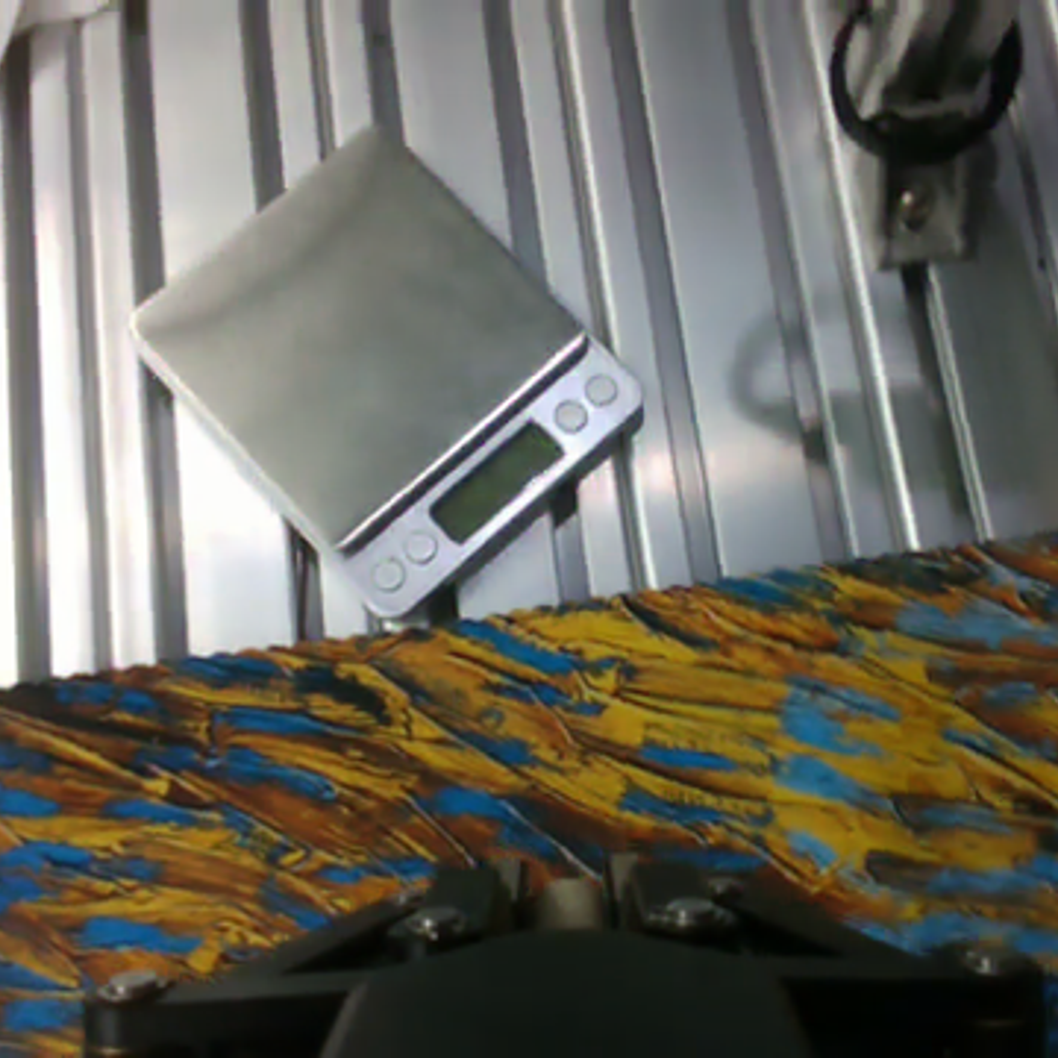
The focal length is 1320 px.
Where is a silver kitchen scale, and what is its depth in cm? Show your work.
Location: (407, 392)
Opposite edges: (254, 217), (522, 517)
Size in the image = √((522 - 254)² + (517 - 217)²) = 402 px
Actual size ≈ 12.4 cm
Distance = focal length · actual size / size in the image = 1320 · 12.4 / 402 = 40.7 cm
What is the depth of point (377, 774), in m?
0.376
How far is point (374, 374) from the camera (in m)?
0.392
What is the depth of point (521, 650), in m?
0.385
